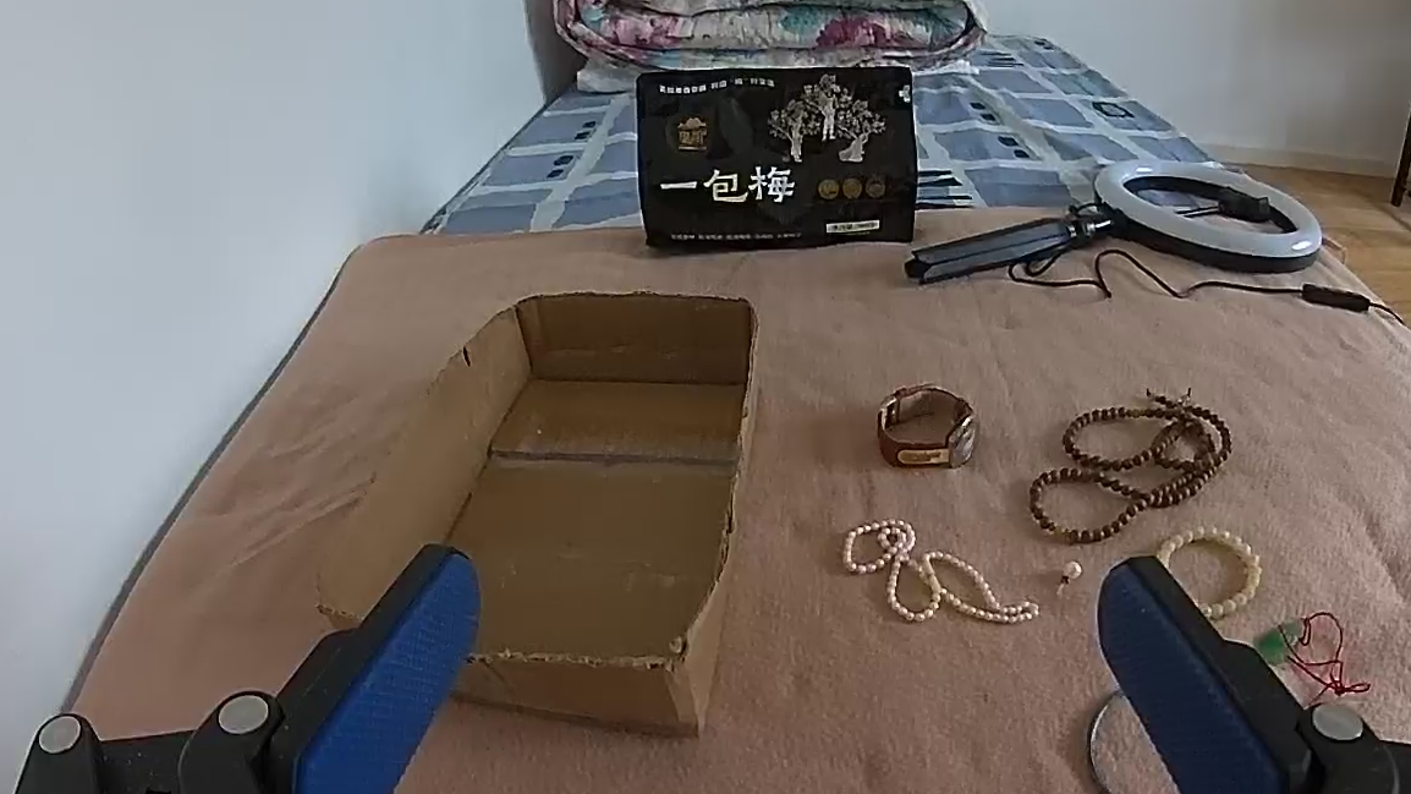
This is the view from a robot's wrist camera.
Q: The black snack bag at (761, 158): how long? Report lengths in cm. Digits only.
A: 23.5
Q: How wide must the gripper open to fit around the black snack bag at (761, 158)? Report lengths in cm. Digits only.
A: 15.2
Q: Seen from the camera, which is farther off, the cardboard box at (577, 445) or the black snack bag at (761, 158)?
A: black snack bag
Q: For the log: distance between the cardboard box at (577, 445) and the black snack bag at (761, 158)? Report lengths in cm. Digits only.
A: 30.5
